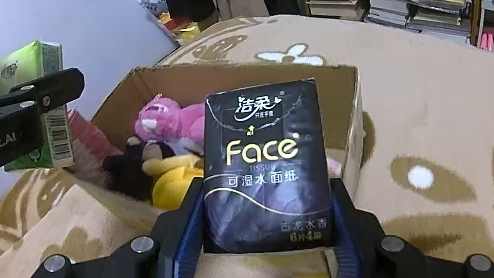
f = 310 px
To crop the yellow plush located at <174, 175> out of the photo while keeping the pink plush located at <168, 120>, which edge should you trim from: top or bottom? Answer in JSON.
Answer:
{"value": "bottom"}
For the black pack located at <265, 166> and the yellow plush located at <174, 175> to be equally far from the camera by moving only the yellow plush located at <174, 175>, should the yellow plush located at <174, 175> go away from the camera or toward the camera? Answer in JSON.
Answer:
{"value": "toward the camera"}
If the black pack located at <265, 166> stays put and the yellow plush located at <174, 175> is nudged sideways toward it, is the yellow plush located at <174, 175> nudged left or right? Answer in JSON.
Answer:
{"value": "right"}
Which of the black pack located at <265, 166> or the yellow plush located at <174, 175> would a ball rolled straight from the camera at constant speed take longer to hit, if aimed at each in turn? Answer in JSON.
Answer:
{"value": "the yellow plush"}
If a person looks straight into the lens, is the yellow plush located at <174, 175> on their right side relative to the black pack located at <265, 166>? Answer in JSON.
Answer:
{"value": "yes"}
